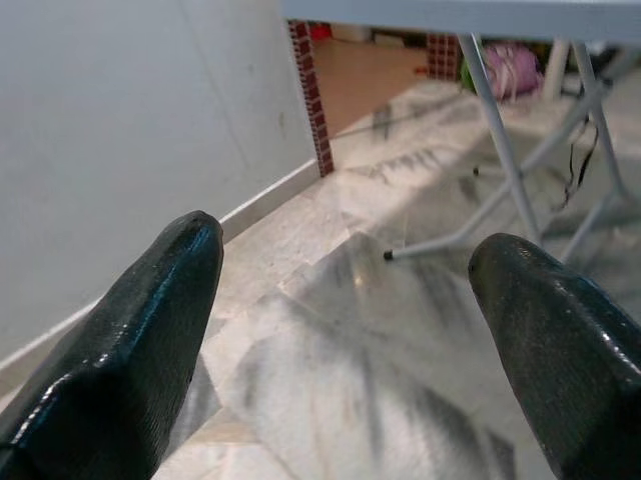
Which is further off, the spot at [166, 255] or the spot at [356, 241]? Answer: the spot at [356, 241]
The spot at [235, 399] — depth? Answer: 36.7 inches
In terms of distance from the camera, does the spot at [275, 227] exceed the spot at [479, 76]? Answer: yes
